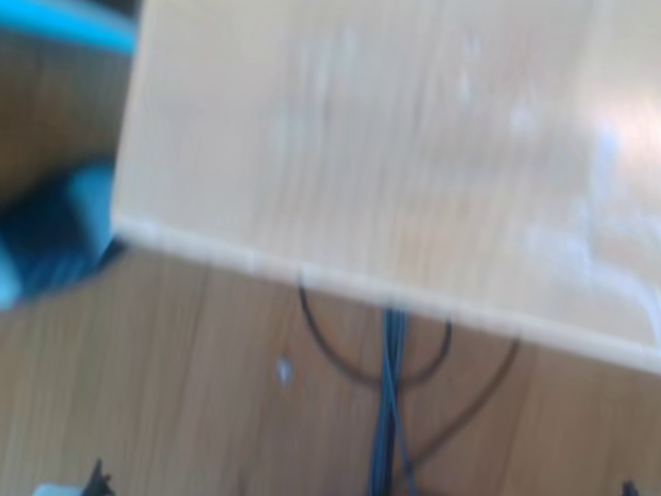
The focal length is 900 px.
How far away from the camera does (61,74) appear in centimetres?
88.7

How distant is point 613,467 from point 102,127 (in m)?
0.711

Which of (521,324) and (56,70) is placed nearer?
(521,324)

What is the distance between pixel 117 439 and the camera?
1166mm

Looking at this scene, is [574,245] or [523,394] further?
[523,394]

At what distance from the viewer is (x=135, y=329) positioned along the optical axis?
45.08 inches

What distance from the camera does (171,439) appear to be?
3.795 feet

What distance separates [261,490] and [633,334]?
94.3cm

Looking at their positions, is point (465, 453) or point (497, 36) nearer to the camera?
point (497, 36)

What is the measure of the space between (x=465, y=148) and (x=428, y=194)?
0.017 meters

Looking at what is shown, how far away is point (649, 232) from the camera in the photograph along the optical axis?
26.1 cm

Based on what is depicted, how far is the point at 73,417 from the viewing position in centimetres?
116.9

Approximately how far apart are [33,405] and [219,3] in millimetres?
1009

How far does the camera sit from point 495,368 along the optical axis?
1086 mm

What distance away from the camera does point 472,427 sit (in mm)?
1101

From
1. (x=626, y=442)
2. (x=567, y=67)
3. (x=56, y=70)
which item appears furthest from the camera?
(x=626, y=442)

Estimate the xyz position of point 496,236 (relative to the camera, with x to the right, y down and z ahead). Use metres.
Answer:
(0.049, -0.003, 0.265)

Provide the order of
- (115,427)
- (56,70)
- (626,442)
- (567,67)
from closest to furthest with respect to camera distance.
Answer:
(567,67), (56,70), (626,442), (115,427)

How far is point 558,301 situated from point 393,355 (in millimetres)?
840

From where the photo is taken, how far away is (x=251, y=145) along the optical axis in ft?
0.890

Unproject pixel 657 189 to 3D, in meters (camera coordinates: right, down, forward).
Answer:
(0.095, -0.017, 0.260)

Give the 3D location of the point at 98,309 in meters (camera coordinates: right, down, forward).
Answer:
(-0.292, 0.077, 1.146)

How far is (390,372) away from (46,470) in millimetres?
470
